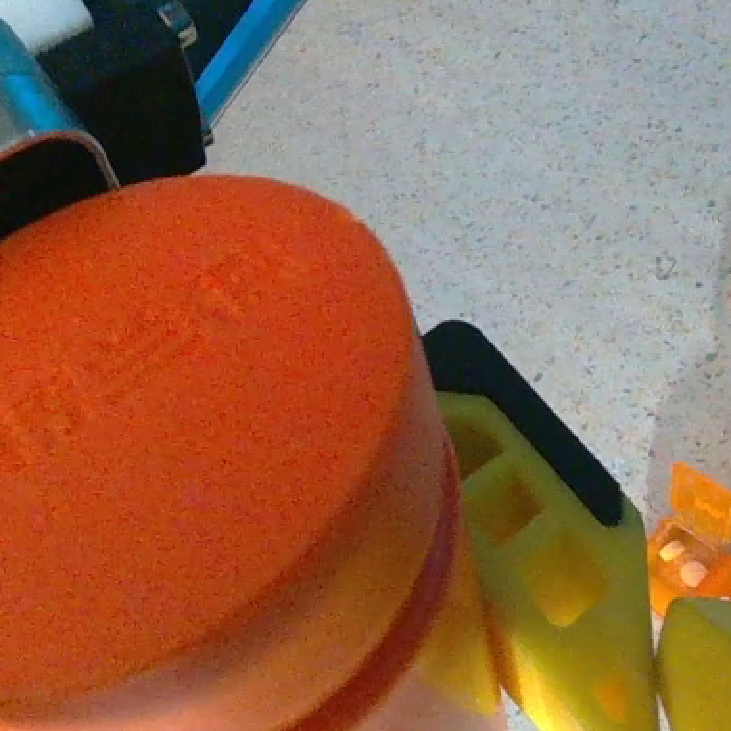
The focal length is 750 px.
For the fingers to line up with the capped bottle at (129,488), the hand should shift 0.5 inches left.
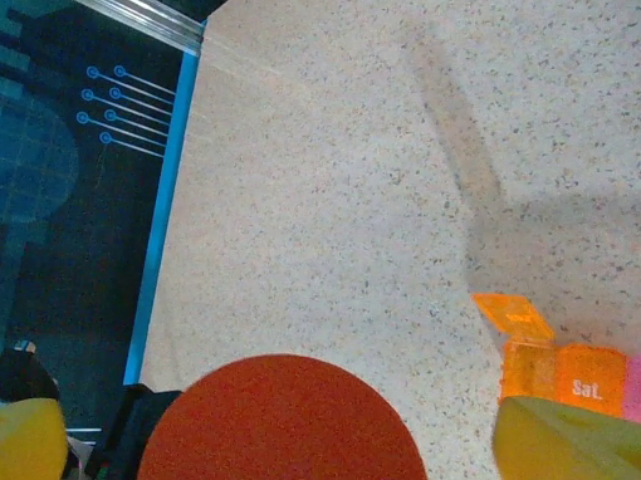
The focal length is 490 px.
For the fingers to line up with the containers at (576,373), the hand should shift 5.6 inches right.
